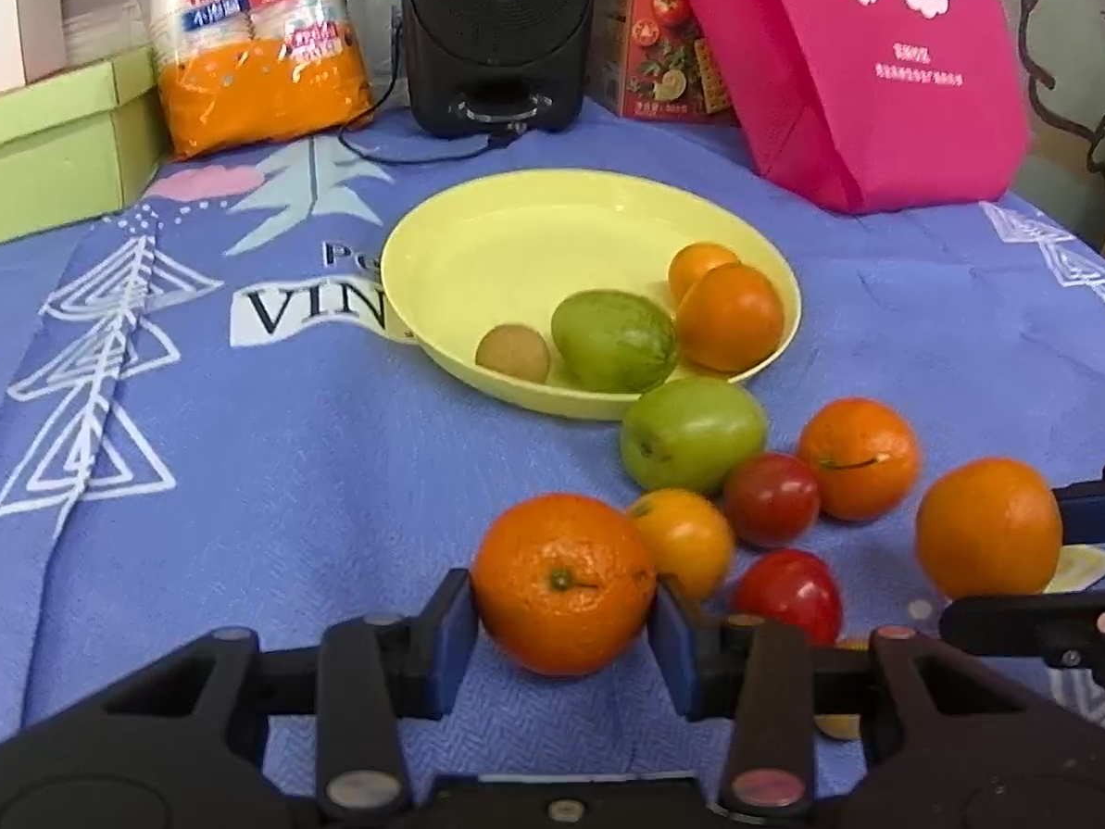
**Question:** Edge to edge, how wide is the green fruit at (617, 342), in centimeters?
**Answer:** Best guess: 4 centimeters.

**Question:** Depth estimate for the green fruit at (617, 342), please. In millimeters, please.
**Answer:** 234 millimeters.

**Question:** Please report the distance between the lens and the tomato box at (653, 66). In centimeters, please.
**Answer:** 45 centimeters, roughly.

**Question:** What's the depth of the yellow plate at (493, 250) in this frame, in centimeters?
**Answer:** 32 centimeters, roughly.

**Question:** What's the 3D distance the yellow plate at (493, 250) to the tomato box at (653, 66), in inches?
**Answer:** My estimate is 9 inches.

